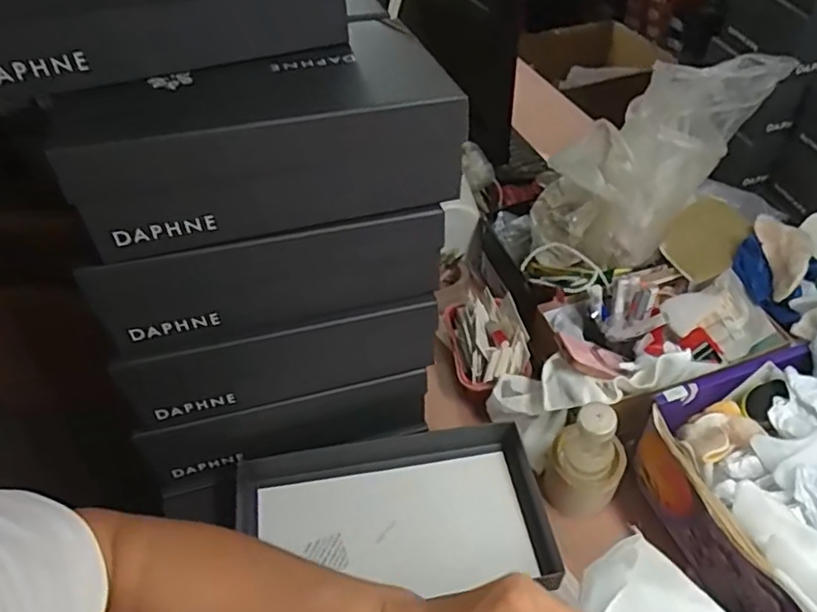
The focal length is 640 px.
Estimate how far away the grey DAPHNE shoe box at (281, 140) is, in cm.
53.9
